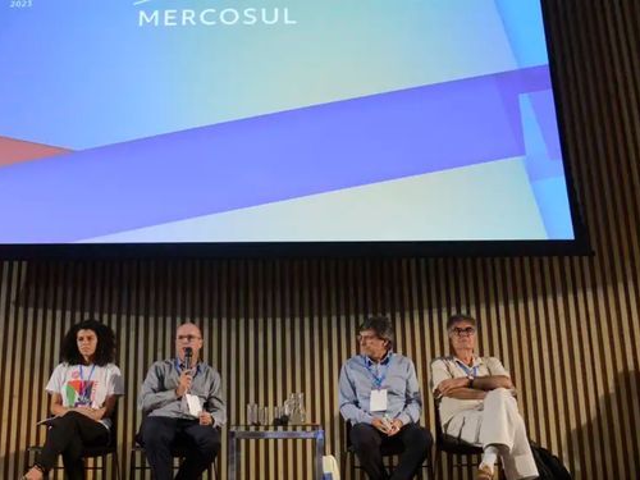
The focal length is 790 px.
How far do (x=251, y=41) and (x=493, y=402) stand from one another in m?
2.70

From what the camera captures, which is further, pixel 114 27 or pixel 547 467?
pixel 114 27

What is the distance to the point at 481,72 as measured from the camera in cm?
508

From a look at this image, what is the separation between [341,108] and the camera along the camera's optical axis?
4.91 m

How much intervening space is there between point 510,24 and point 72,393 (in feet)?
11.8

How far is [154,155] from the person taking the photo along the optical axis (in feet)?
15.6

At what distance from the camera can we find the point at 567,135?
5.79 metres

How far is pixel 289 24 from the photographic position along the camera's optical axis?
5.15 meters

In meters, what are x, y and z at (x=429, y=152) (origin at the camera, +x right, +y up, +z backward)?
(0.67, 0.53, -4.85)

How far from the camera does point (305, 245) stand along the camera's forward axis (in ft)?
15.3

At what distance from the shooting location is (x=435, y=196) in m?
4.79

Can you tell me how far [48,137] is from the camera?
481 cm

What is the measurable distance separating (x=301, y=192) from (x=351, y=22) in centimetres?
125

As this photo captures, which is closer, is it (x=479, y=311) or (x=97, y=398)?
(x=97, y=398)

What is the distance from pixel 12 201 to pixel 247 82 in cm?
161

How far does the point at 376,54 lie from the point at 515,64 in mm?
902

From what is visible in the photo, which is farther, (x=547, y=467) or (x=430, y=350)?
(x=430, y=350)

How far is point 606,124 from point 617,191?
516mm

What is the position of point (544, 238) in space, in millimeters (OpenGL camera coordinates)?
(1336, 8, -4710)

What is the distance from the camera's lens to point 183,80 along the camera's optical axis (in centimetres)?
496

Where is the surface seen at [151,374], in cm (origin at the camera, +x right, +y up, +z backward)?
(-94, -75, -441)
